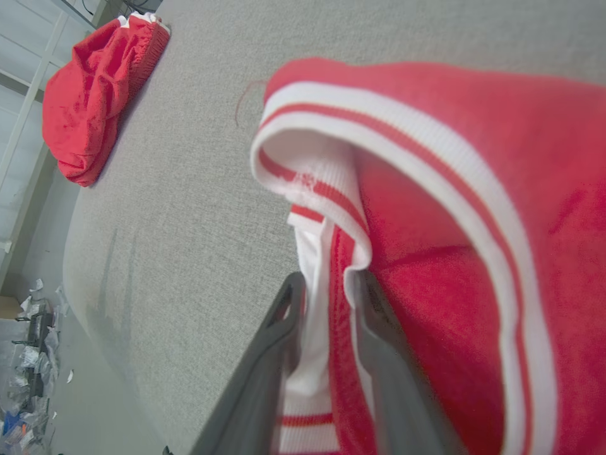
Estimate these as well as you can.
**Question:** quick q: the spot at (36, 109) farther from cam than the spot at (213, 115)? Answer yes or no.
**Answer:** yes

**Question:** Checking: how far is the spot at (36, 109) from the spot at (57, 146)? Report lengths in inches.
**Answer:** 88.9

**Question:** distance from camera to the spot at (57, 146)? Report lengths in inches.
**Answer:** 14.8

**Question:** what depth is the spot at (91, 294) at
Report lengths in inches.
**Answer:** 12.9

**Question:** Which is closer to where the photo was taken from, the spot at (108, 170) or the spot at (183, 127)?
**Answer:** spot at (183, 127)

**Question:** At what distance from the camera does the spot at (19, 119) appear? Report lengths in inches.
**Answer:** 78.8

